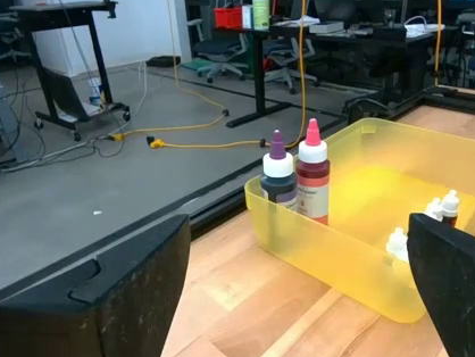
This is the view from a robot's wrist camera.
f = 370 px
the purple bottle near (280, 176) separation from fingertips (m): 0.23
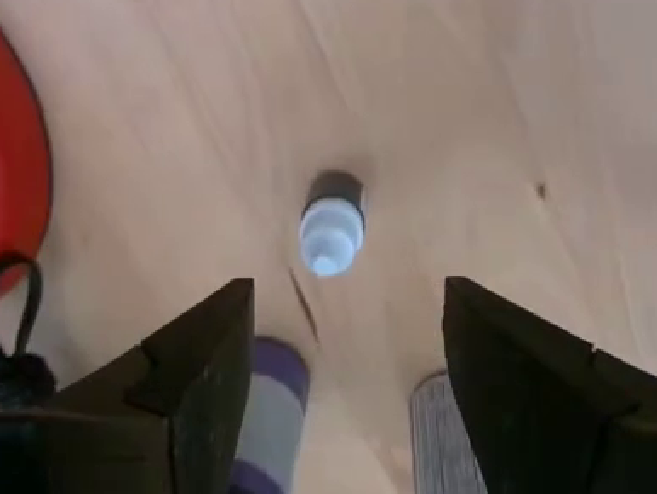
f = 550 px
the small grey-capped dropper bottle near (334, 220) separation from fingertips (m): 0.04
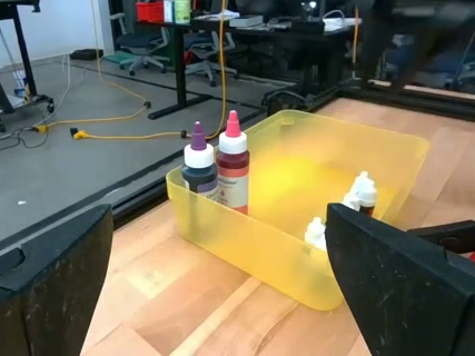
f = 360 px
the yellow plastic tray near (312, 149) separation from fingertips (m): 0.43
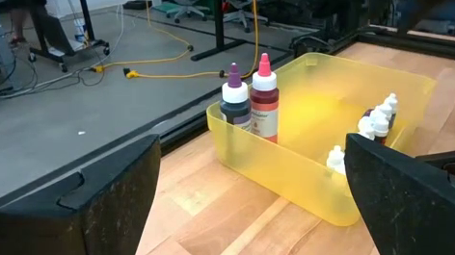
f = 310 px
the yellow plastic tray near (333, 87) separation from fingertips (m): 0.43
